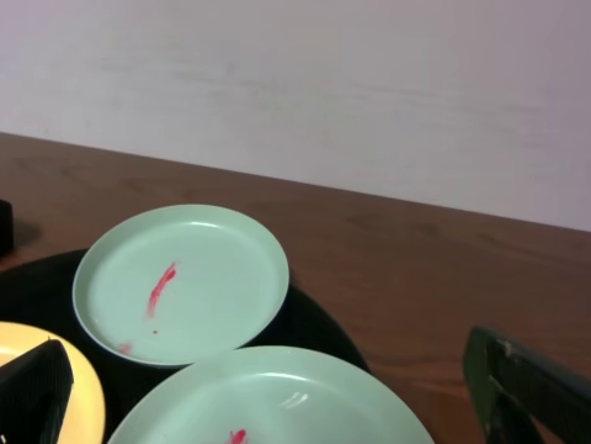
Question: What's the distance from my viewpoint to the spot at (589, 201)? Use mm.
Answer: 552 mm

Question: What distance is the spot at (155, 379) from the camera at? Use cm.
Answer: 27.5 cm

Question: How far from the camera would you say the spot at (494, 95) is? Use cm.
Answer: 50.8 cm

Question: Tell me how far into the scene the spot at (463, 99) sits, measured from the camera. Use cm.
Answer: 51.5 cm

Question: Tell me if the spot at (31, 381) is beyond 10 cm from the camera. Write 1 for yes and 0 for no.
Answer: 0

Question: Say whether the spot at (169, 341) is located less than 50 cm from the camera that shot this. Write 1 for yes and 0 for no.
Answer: 1

